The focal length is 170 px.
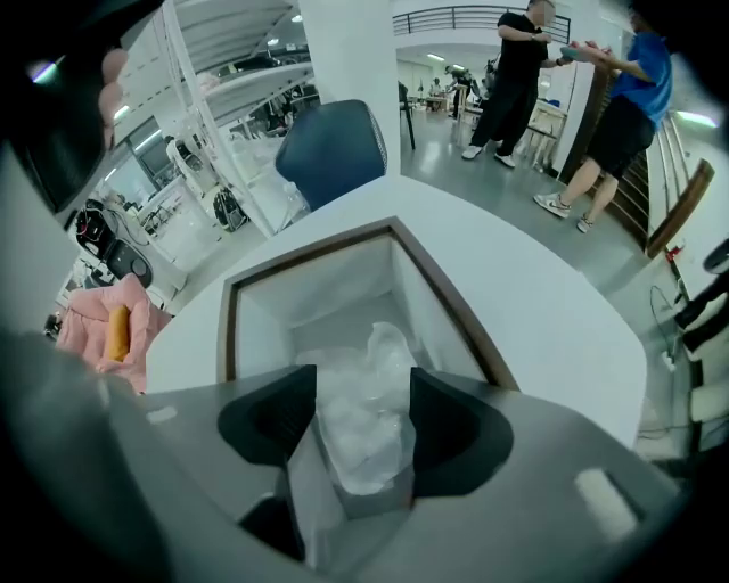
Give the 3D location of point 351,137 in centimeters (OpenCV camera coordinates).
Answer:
(-4.6, -46.4, 44.8)

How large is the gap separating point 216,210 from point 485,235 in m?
2.111

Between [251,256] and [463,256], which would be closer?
[463,256]

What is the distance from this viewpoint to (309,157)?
1.682 feet

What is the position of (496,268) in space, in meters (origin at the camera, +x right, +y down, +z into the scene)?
(0.153, -0.018, 0.174)

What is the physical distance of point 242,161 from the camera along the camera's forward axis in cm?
53.0

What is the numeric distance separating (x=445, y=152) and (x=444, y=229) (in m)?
1.865

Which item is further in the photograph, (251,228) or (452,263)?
(251,228)

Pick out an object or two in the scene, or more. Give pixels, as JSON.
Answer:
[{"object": "box", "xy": [341, 280]}, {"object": "crumpled plastic bag", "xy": [370, 387]}]

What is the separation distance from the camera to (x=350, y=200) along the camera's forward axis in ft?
0.885

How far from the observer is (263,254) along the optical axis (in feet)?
0.742

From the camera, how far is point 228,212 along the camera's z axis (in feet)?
4.421

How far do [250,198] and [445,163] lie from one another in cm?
152.5

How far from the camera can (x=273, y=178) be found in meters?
0.630

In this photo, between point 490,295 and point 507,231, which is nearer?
point 490,295

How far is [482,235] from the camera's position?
0.201m

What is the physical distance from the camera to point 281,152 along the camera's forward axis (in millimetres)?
516

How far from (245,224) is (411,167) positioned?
1.660 metres
